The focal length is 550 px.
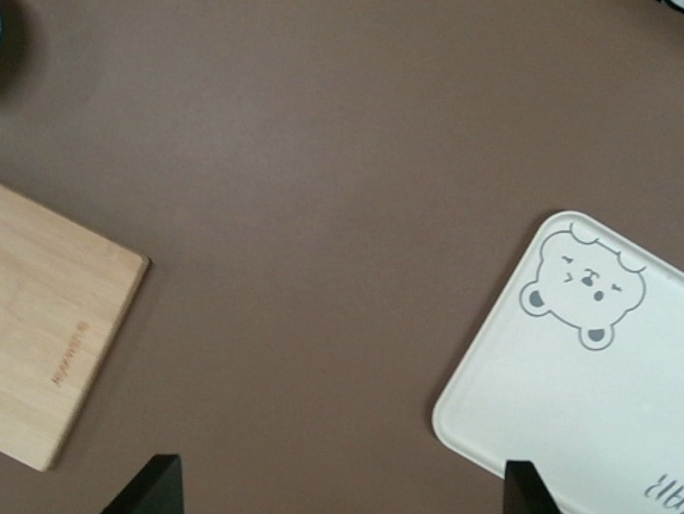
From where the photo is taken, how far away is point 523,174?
539mm

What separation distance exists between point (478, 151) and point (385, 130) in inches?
3.74

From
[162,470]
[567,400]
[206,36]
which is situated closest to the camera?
[162,470]

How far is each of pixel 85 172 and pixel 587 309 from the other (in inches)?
20.53

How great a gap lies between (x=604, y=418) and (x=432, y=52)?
1.325ft

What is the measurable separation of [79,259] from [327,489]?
0.34 metres

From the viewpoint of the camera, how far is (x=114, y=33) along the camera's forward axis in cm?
57.0

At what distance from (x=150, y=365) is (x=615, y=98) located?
0.54 m

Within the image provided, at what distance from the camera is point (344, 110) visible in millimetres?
552

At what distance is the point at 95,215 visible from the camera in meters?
0.57

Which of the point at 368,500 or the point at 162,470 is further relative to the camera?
the point at 368,500

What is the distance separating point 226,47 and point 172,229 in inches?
7.45

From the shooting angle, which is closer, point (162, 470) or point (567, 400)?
point (162, 470)

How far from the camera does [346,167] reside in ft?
1.81

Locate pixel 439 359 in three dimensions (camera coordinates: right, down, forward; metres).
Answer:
(0.098, 0.103, 0.539)

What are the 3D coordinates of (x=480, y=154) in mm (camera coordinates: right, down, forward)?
(138, -102, 542)

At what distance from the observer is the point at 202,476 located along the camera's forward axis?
1.806 ft

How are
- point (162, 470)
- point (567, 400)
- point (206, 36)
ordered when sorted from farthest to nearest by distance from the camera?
point (206, 36)
point (567, 400)
point (162, 470)

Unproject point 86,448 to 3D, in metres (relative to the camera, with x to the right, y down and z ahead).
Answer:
(-0.258, 0.194, 0.559)

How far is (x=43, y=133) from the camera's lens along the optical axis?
0.57 metres

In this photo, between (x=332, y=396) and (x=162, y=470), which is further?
(x=332, y=396)

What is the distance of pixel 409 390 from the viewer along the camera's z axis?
54.0 cm

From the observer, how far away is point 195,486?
1.806 ft
